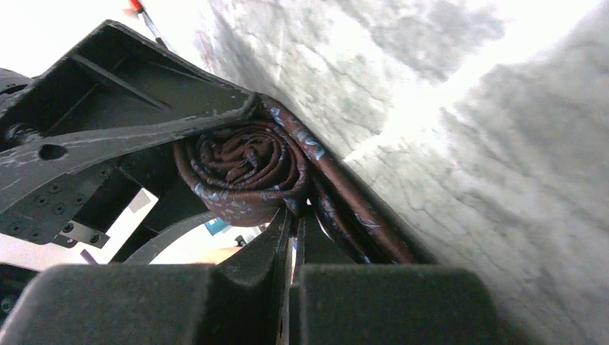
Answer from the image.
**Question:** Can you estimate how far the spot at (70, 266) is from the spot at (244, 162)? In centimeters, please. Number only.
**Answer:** 9.9

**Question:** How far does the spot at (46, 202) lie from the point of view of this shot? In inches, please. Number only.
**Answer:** 6.0

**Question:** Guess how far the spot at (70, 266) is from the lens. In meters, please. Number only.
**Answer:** 0.033

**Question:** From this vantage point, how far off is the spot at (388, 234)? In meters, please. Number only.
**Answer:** 0.094

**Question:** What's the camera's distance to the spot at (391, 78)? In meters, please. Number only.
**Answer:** 0.060

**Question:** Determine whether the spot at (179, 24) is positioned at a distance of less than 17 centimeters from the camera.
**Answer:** No

